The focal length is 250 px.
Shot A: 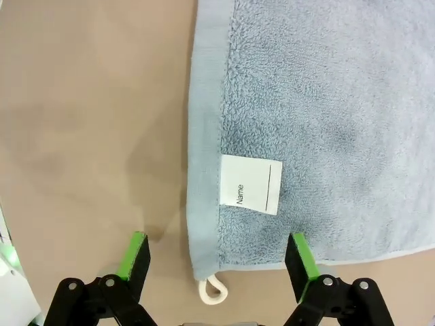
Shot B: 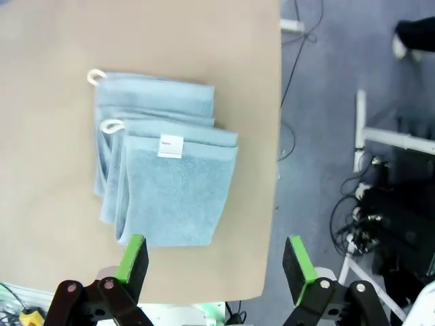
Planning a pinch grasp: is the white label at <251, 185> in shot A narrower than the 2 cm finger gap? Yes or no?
No
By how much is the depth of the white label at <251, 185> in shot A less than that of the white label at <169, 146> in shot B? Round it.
20 cm
